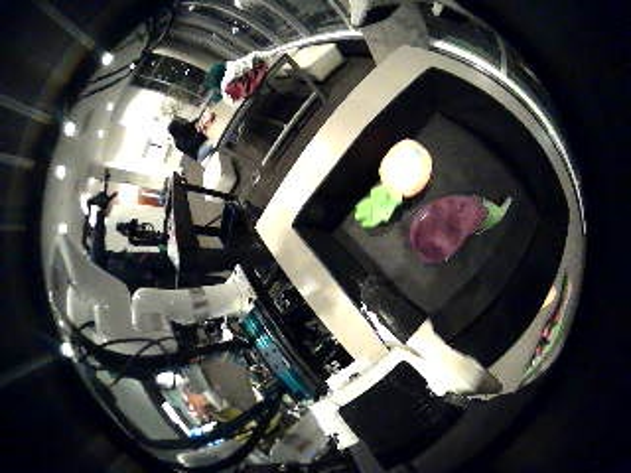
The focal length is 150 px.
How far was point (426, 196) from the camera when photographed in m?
0.243

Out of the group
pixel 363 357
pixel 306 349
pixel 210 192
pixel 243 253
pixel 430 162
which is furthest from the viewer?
pixel 210 192

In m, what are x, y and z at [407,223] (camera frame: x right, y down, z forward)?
(0.185, -0.019, 0.263)

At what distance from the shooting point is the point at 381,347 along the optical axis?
0.876 feet

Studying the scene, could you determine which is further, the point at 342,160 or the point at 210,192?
the point at 210,192

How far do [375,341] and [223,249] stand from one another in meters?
0.670

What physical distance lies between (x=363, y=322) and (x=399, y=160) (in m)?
0.334

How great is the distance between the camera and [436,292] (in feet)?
0.720

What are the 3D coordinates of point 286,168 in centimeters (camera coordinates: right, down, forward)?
(-26.9, -66.2, 143.3)

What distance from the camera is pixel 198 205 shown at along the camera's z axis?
8.491 feet

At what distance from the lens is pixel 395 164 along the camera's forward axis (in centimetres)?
20.4

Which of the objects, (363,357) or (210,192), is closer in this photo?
(363,357)

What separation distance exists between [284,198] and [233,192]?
1881 mm

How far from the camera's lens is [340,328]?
32.6cm

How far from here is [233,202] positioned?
124.4cm

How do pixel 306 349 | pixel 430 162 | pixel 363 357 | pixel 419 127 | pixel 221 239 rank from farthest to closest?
pixel 221 239
pixel 306 349
pixel 363 357
pixel 419 127
pixel 430 162

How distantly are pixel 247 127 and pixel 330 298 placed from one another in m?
2.723

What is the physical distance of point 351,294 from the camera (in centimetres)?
18.8

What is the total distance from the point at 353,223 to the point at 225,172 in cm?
205.7

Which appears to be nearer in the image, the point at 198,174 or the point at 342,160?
the point at 342,160

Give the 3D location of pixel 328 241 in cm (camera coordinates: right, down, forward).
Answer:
(2.9, 1.6, 28.3)

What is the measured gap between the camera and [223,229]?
1.337 meters

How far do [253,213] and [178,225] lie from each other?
2.531ft
